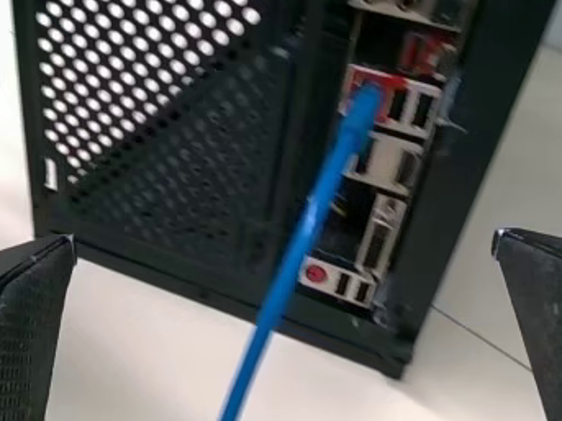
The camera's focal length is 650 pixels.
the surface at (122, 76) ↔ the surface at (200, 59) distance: 0.037 m
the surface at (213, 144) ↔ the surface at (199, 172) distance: 0.016 m
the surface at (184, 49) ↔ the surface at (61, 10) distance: 0.051 m
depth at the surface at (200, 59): 0.231 m
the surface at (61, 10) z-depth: 0.235 m
